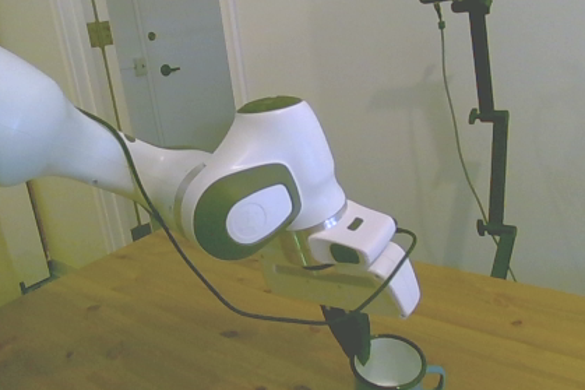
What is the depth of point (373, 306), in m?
0.598
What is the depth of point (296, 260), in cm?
59.8
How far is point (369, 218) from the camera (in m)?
0.585
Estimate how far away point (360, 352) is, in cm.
66.3
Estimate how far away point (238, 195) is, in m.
0.503
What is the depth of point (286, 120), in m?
0.540
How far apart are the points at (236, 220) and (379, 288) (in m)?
0.179
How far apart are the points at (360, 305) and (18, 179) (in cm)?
37.2
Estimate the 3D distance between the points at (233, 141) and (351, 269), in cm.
18.1
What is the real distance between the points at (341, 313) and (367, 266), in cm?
12.2
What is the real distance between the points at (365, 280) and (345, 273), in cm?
2.4
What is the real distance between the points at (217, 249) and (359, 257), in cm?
14.4
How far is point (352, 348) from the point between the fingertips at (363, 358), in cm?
2.7
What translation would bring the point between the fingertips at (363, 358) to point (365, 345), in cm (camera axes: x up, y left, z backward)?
2.3, 0.2, 2.2
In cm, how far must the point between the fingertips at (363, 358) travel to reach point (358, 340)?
4.5
